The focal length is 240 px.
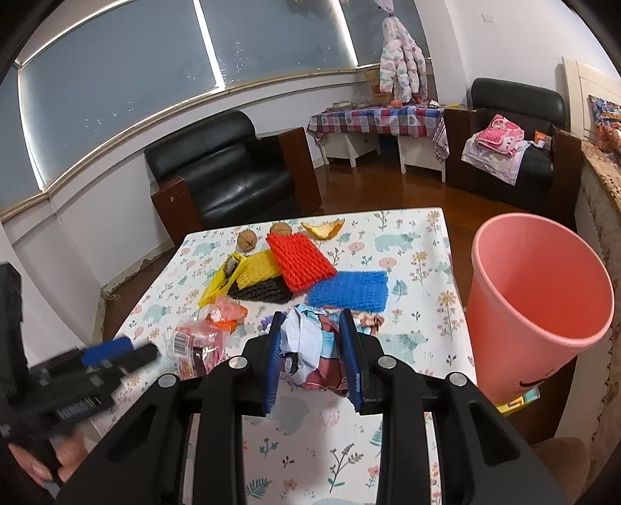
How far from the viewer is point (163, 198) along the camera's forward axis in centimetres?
91.3

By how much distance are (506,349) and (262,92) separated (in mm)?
2103

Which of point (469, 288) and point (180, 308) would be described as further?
point (469, 288)

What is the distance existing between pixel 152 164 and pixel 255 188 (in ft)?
2.547

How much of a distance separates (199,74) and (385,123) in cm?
143.6

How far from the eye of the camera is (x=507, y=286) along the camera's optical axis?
11.71 inches

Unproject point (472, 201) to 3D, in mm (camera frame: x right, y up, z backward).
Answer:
(983, 332, -1196)

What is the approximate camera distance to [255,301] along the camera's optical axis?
11.88 inches

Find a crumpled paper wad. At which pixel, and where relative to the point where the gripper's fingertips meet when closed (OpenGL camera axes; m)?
(307, 350), offset (-0.003, -0.003, 0.033)

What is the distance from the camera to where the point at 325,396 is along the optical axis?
18.4cm

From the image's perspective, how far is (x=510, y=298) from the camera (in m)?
0.302

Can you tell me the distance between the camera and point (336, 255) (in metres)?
0.335

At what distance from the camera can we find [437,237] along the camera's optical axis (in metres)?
0.296

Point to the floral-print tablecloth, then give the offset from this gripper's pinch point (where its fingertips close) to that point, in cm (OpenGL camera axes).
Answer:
[411,272], offset (12.1, 1.7, -14.5)

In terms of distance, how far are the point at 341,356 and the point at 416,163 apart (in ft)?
5.949

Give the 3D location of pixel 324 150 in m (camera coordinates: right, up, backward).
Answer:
(0.126, 1.039, -2.205)

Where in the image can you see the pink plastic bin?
(536, 295)

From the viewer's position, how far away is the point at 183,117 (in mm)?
1316

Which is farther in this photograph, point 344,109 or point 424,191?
point 344,109

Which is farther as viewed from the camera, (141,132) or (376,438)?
(141,132)
